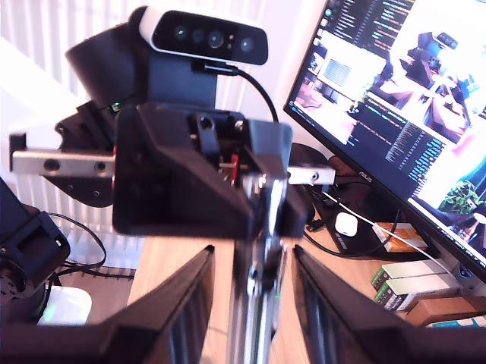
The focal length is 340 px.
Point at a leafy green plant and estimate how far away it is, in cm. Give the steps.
Position in the image: (461, 195)
Edge pixels: (451, 190), (469, 212)
Size in pixels = √((469 − 451)² + (212 − 190)²) = 28 px
Physical size ≈ 4.5 cm
Depth = focal length × physical size ÷ size in pixels = 340 × 4.5 ÷ 28 = 54.6 cm
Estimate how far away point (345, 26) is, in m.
0.767
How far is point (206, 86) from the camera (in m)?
0.229
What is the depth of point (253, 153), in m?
0.166
